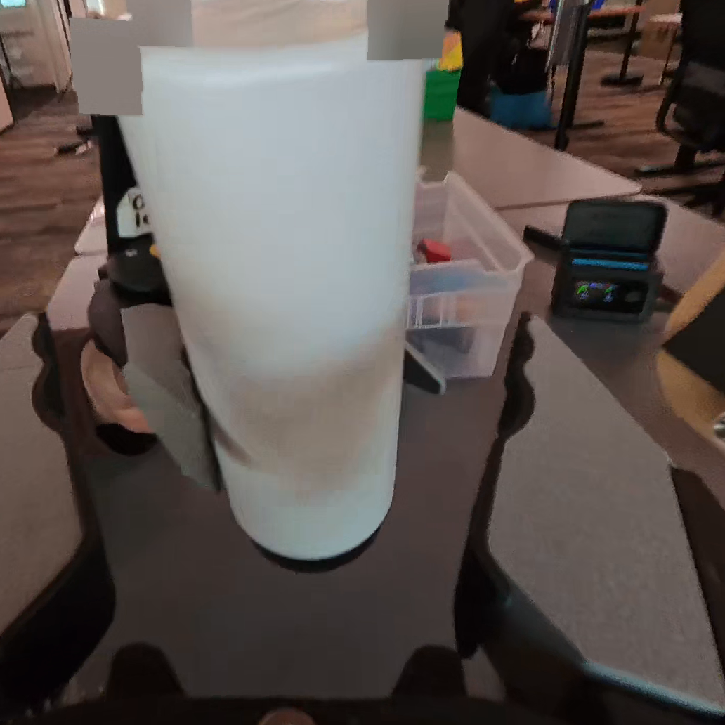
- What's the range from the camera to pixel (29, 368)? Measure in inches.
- That's 3.8 in.
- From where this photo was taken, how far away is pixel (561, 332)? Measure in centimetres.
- 50.6 cm.
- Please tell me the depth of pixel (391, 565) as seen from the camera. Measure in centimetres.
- Looks like 30.4 cm.
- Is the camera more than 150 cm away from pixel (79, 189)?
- Yes.
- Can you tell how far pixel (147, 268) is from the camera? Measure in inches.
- Looks like 9.9 in.
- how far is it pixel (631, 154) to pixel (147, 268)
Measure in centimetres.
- They're about 424.8 cm apart.
